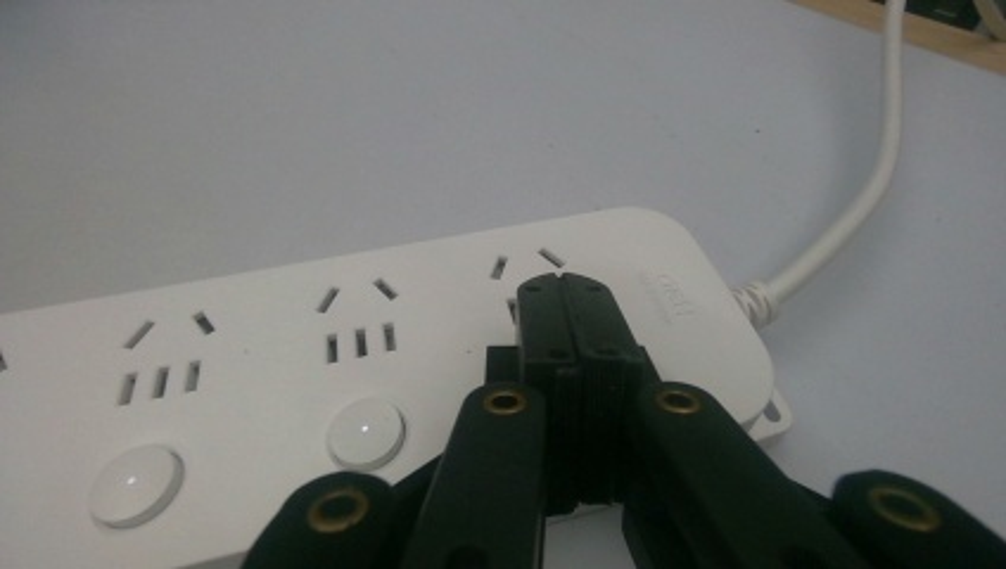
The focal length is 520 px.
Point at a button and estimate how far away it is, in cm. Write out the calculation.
Position in the image: (368, 432)
Edges: (338, 464), (395, 407)
Size in pixels = sqrt((395 - 338)^2 + (464 - 407)^2) = 81 px
True size ≈ 1.5 cm
Distance = focal length * true size / size in pixels = 520 * 1.5 / 81 = 9.6 cm
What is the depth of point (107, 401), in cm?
10.6
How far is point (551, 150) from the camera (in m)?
0.214
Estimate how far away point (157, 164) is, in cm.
20.8
